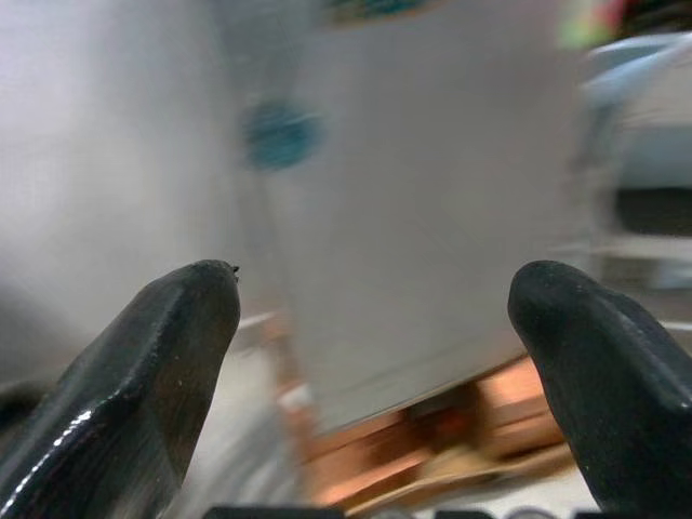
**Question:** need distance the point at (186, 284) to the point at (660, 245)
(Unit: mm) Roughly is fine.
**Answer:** 933

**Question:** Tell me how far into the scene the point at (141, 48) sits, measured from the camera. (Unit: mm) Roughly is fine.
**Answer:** 809

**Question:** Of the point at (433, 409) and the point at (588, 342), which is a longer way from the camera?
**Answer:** point at (433, 409)

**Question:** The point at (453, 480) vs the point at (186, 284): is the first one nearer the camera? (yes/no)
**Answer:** no

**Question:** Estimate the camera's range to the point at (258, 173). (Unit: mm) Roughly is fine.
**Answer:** 463

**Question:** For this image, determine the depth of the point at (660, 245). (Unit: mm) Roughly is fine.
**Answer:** 797

